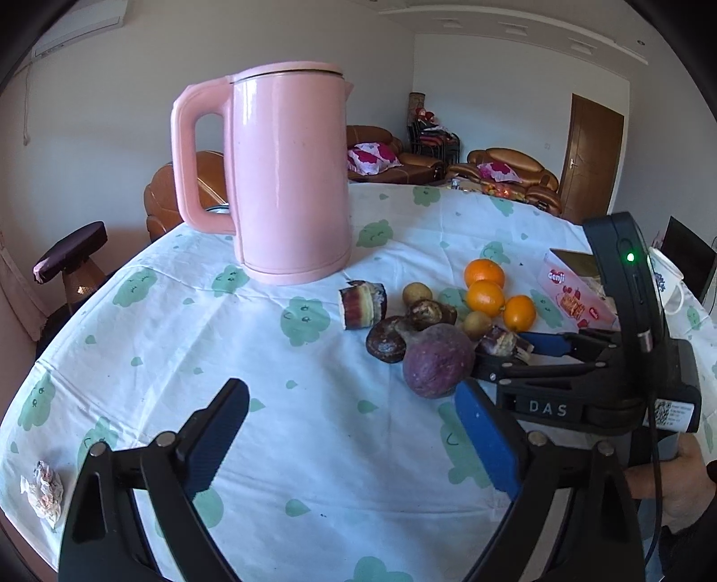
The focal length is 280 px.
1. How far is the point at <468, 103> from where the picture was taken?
309.5cm
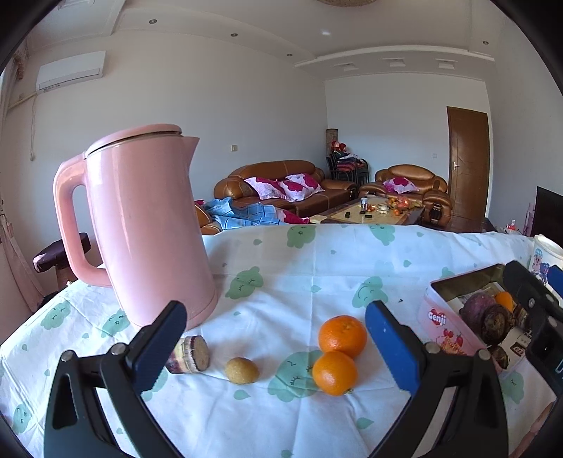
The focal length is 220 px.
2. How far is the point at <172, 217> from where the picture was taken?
20.5cm
